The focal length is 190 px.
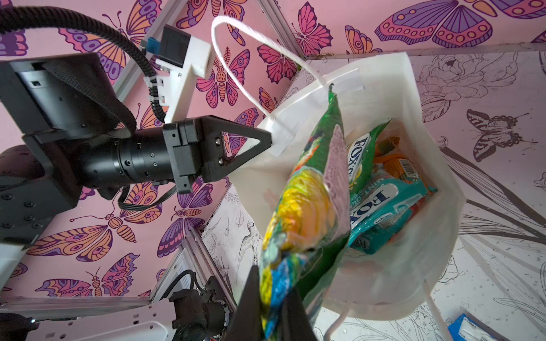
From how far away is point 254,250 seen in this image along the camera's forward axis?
0.509 metres

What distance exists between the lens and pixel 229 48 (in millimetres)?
596

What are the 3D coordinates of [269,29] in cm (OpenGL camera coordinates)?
(0.7, 43.6, -65.6)

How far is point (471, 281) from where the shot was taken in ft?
0.884

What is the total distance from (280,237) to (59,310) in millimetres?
800

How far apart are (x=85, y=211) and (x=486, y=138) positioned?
879mm

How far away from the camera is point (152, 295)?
2.282ft

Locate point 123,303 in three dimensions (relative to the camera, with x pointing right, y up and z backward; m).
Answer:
(-0.478, -0.425, -0.636)

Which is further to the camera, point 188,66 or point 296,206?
point 188,66

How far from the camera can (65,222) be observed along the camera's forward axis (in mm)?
492

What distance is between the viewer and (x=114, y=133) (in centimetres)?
19.6

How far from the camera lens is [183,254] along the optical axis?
2.242 feet

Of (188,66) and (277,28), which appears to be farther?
(277,28)

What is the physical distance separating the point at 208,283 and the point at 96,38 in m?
0.626

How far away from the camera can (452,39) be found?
1.363 feet

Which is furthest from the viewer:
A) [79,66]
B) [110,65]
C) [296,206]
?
[110,65]

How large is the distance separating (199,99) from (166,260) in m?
0.547

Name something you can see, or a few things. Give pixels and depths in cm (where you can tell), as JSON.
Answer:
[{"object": "teal packet", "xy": [384, 203], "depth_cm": 21.4}, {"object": "orange packet", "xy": [395, 165]}]
